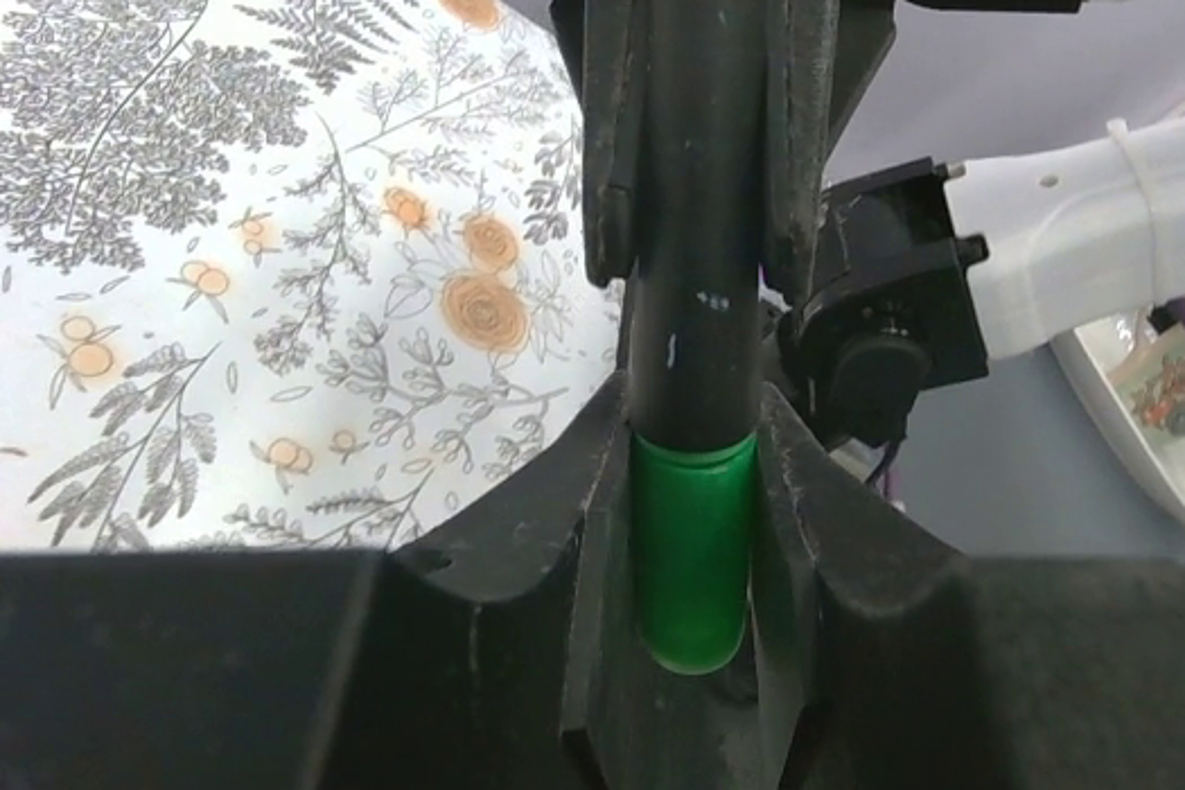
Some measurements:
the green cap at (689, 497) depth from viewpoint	11.0 cm
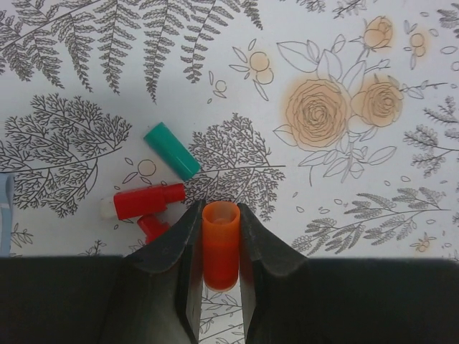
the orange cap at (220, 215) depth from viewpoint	12.8 cm
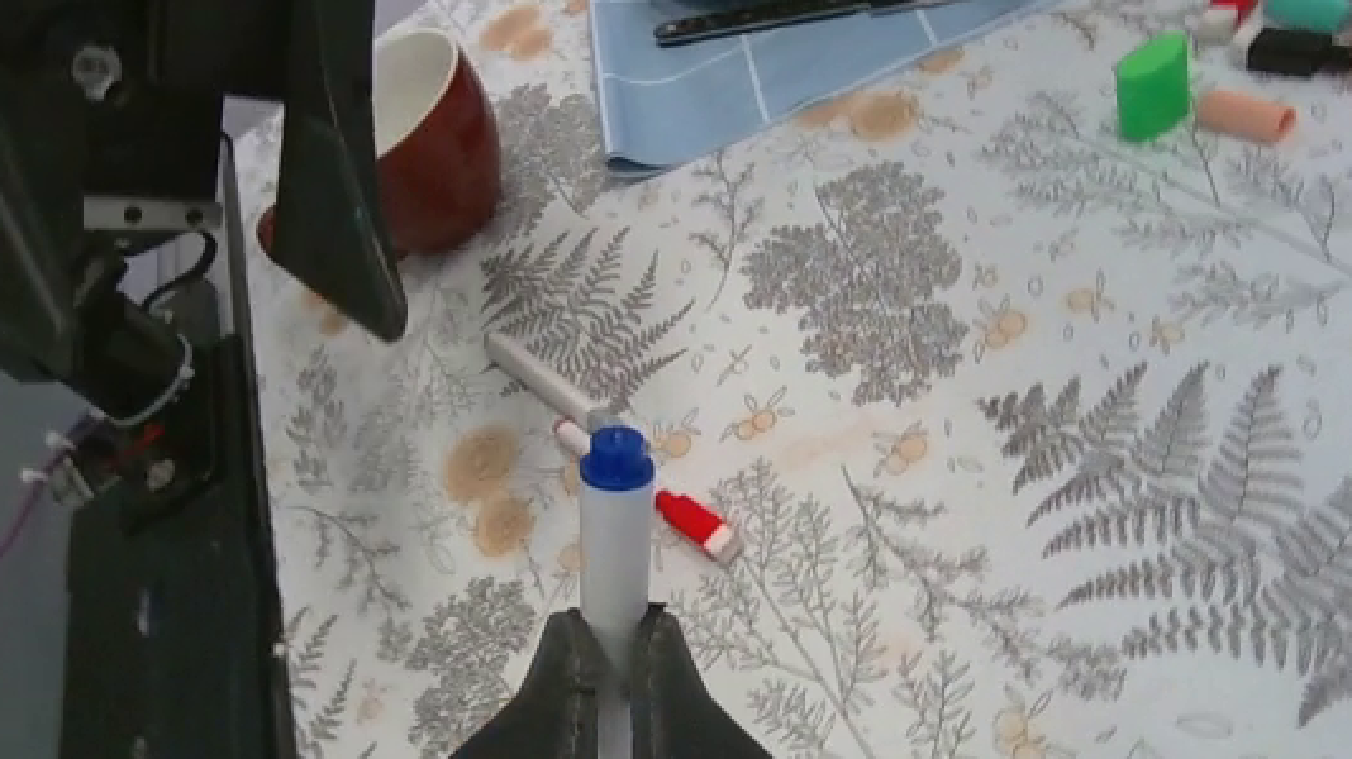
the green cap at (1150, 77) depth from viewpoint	35.2 cm
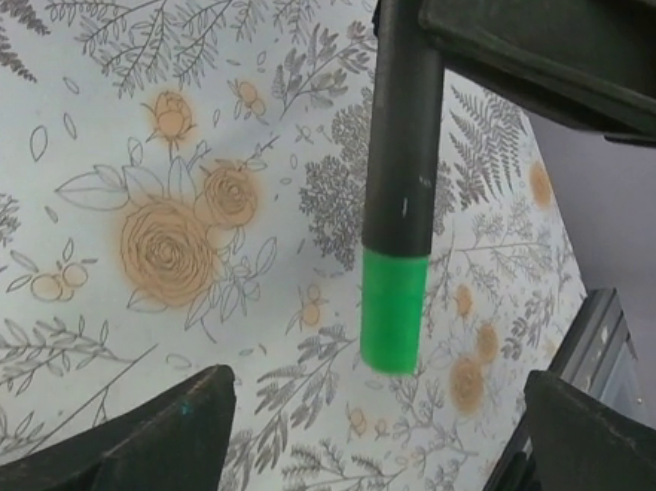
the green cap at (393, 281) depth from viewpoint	14.3 cm
